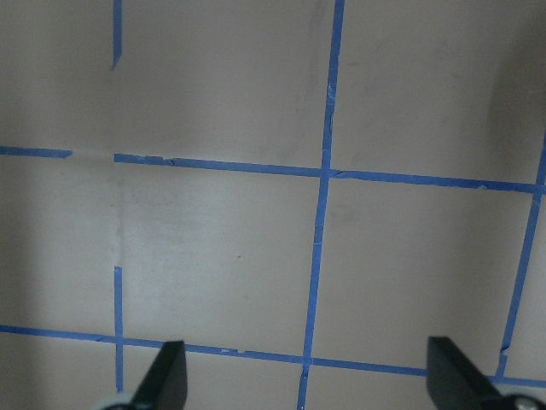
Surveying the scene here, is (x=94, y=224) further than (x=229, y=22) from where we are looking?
Yes

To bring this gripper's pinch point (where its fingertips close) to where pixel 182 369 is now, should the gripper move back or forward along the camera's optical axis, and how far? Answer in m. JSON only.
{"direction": "back", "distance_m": 0.021}

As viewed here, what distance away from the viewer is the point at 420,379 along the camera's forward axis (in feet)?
1.623

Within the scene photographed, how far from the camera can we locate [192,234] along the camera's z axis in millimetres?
479

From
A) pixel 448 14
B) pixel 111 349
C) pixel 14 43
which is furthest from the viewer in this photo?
pixel 111 349

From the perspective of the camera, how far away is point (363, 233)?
462 millimetres

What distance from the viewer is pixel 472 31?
0.410 meters

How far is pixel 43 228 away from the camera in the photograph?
19.34 inches

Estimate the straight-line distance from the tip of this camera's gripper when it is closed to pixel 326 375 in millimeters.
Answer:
383

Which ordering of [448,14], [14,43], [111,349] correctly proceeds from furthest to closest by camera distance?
1. [111,349]
2. [14,43]
3. [448,14]

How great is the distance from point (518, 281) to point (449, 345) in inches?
15.52

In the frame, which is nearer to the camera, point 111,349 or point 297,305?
point 297,305

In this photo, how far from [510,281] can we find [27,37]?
62.4 centimetres

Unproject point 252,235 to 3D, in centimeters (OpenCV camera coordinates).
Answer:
(-3.0, 3.9, 47.3)

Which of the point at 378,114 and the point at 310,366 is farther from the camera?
the point at 310,366

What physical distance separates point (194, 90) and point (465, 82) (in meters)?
0.296

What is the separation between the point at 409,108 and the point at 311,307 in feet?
0.847

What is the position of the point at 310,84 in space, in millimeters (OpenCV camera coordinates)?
(35, -129, 434)

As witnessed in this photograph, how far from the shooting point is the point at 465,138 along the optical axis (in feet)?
1.419

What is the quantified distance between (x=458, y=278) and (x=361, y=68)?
0.874 ft

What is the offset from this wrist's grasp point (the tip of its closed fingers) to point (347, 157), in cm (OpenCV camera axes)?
(6.8, -11.1, 28.7)

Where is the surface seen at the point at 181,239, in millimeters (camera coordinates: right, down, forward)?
(-118, 45, 481)

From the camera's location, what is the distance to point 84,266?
49.8 centimetres

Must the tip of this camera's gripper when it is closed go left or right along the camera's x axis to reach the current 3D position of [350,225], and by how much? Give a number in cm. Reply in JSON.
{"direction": "right", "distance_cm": 7.4}

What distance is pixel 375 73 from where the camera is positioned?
1.398ft

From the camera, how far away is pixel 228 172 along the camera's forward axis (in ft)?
1.509

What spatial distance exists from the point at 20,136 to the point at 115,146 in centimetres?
11.9
